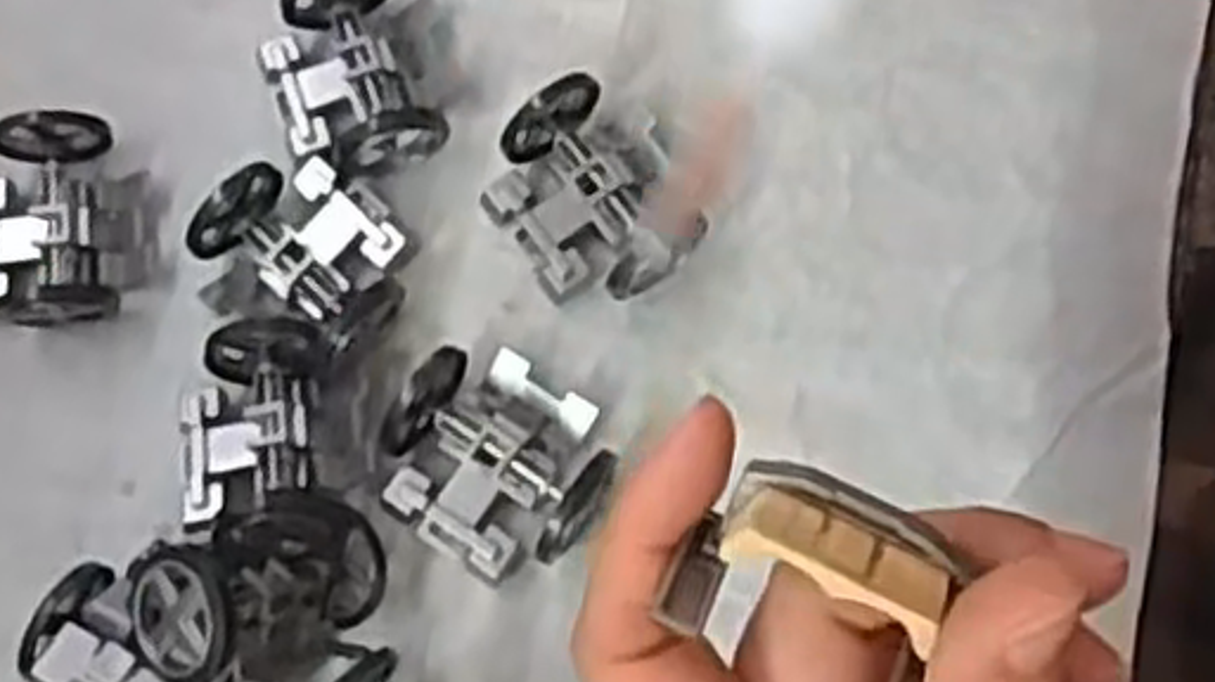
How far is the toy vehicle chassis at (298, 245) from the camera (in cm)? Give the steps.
Endpoints: (183, 245), (413, 245)
Physical size ≈ 5.4 cm
Apparent size = 413 - 183 = 230 px
Focal length ≈ 1530 px
Distance = focal length × physical size / apparent size = 1530 × 5.4 / 230 = 35.9 cm
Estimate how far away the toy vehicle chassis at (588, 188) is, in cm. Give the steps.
Endpoints: (575, 71), (575, 301)
Physical size ≈ 5.4 cm
Apparent size = 301 - 71 = 230 px
Distance = focal length × physical size / apparent size = 1530 × 5.4 / 230 = 35.9 cm
